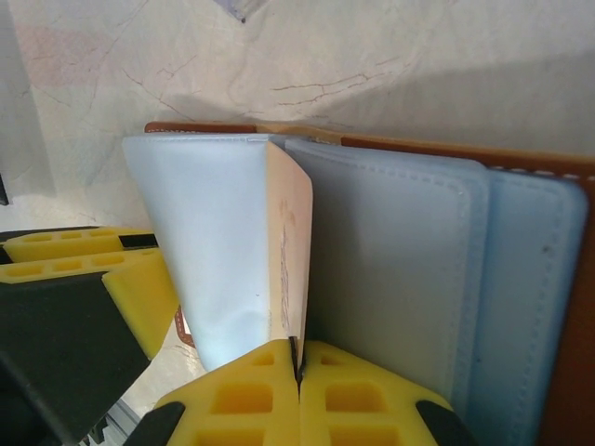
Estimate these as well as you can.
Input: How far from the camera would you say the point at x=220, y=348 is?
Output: 145 millimeters
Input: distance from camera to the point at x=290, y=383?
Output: 68 millimeters
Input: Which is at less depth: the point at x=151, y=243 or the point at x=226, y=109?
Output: The point at x=226, y=109
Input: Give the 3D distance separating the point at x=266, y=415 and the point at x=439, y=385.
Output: 42 millimeters
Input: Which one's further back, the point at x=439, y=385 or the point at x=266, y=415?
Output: The point at x=439, y=385
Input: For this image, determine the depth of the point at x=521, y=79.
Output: 68 millimeters
